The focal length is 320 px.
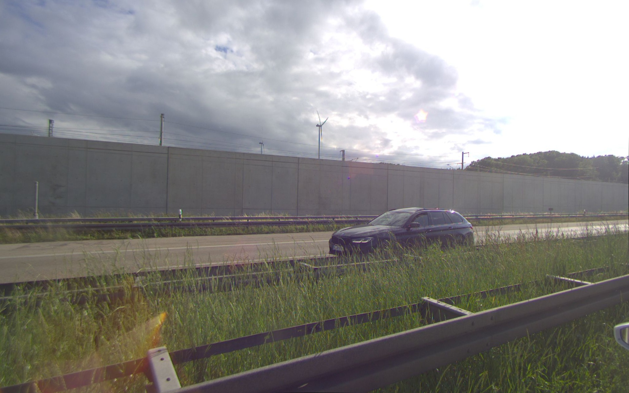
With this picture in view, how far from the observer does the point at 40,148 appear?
18.8 m

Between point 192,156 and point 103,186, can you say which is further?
point 192,156

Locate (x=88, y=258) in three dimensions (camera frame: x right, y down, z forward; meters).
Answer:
(-6.04, 1.52, 8.53)

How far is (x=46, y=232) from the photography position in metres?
14.2

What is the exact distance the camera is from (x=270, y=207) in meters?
25.9

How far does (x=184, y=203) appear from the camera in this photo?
22671 millimetres

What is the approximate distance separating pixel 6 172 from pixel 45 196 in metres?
2.13

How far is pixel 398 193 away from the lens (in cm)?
3302

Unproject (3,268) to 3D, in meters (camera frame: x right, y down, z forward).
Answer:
(-7.16, 1.52, 7.36)

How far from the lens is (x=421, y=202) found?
34.7 m

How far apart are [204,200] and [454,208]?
28.1 metres

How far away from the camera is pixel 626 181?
64324mm

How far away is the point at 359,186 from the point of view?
1201 inches

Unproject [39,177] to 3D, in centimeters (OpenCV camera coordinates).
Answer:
(-1611, -123, 1874)

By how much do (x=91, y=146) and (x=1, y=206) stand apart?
5.42m

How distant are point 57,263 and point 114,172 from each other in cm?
1461

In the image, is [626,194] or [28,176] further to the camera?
[626,194]

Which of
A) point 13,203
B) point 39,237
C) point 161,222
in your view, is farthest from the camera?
point 13,203

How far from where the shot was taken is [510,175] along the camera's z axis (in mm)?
43470

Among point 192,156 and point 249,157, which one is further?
point 249,157

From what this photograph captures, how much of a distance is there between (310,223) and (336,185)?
9.01 meters

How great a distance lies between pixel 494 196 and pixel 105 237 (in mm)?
42212

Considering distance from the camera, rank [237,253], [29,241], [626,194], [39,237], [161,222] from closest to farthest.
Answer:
[237,253]
[29,241]
[39,237]
[161,222]
[626,194]
